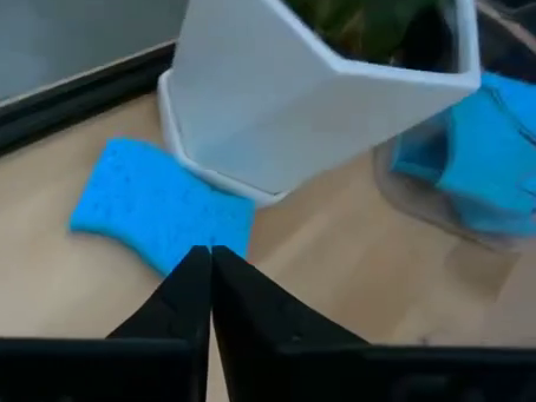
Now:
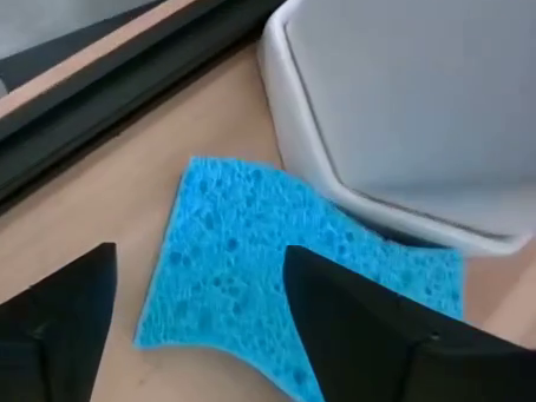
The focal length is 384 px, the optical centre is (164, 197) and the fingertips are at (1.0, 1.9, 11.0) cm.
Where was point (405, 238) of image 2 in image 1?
[223, 190]
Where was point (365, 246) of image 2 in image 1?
[200, 191]
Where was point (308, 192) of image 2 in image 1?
[170, 161]
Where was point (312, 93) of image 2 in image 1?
[177, 110]
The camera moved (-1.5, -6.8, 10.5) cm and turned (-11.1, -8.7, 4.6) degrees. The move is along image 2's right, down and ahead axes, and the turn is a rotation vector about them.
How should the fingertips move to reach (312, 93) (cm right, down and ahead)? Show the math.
Match in image 1: (177, 110)
Lens distortion: small
With the camera's turn undone = (177, 110) rotated by (11.1, 8.7, -4.6) degrees = (228, 22)
Parallax in x = 228 - 312 = -84 px
Pixels from centre = 228 - 164 = 64 px
Depth = (focal length * move right - pixels from centre * move ahead) / parallax = (384 * (-1.5) - 64 * 10.5) / (-84) = (-576 - 672) / (-84) = -1248 / (-84) = 14.9 cm
Right of the camera = (x - centre x) * depth / focal length = (312 - 164) * 14.9 / 384 = 5.7 cm
Down from the camera = (y - centre y) * depth / focal length = (93 - 197) * 14.9 / 384 = -4.0 cm
From the fingertips = (right, down, depth) - fingertips = (5.7, -4.0, 14.9) - (1.0, 1.9, 11.0) = (4.7, -5.9, 3.9) cm
Is that point where the fingertips would close? no
